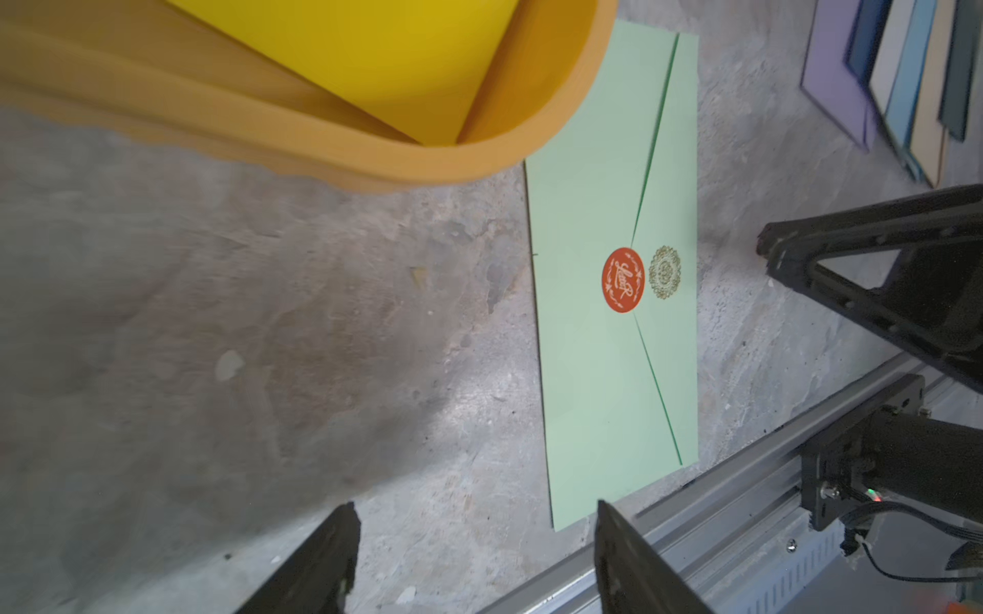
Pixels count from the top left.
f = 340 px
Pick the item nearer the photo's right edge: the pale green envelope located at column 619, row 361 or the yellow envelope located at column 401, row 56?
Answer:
The pale green envelope.
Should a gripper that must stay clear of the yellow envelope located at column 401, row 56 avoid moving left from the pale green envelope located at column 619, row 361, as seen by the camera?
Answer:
Yes.
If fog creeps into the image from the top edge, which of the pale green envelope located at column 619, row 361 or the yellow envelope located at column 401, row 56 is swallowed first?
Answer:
The yellow envelope.
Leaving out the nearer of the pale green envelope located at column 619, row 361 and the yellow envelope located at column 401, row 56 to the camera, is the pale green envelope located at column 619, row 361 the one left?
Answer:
Yes.
